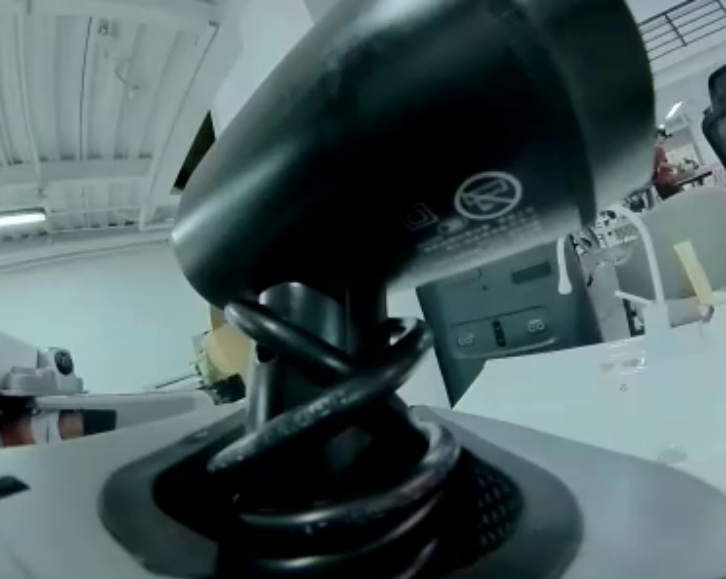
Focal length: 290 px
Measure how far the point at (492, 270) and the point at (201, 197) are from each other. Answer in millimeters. Approximately 960 mm.
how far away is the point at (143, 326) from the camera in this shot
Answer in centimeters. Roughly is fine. The camera is 361 cm from the point at (143, 326).
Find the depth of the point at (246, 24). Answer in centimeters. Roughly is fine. It's about 98 cm away.
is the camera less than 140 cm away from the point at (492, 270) yes
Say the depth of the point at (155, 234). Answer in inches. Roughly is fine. Roughly 146 in.
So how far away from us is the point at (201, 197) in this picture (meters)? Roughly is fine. Somewhere near 0.09 m.
